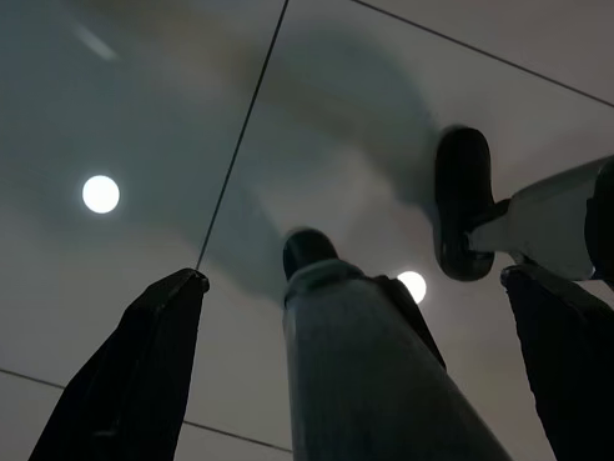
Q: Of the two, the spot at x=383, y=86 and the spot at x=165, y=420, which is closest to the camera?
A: spot at x=165, y=420
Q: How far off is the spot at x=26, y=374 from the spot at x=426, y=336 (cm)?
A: 55.8
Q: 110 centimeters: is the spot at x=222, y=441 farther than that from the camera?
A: Nope
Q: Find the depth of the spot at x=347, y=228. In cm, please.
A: 61.6
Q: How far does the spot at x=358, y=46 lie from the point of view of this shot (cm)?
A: 58.4
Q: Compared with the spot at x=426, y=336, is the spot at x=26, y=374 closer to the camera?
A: Nope
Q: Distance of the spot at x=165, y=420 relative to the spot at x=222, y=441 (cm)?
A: 60.4
